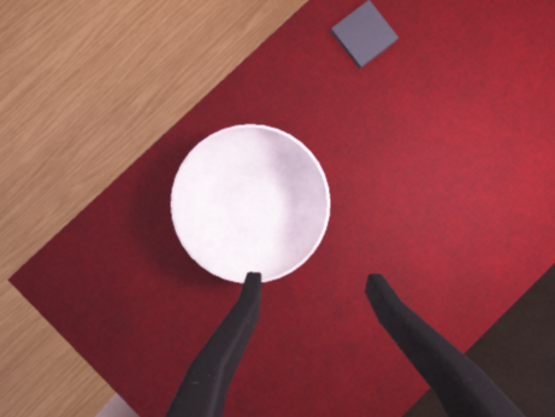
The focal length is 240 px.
does the point at (129,153) sit closer to the lens than the bowl near (251,203) does -> no
How far does the camera sit from the tile near (364,34) (inches)? -> 14.2 in
Give me the range from the camera to the point at (471,100). Measure in inches. -> 14.4 in
What's the range from the camera to the point at (337,335) (inches)? -> 13.6 in
distance camera the point at (235,171)
Measure in inches. -> 13.7 in
The point at (486,241) is how far from the camera (inches)? -> 14.0 in
What's the 3D distance the point at (129,153) to the tile near (364,34) (inches)? -> 42.1 in
How far into the scene is the point at (149,280), counting from the camera (inches)? -> 13.6 in
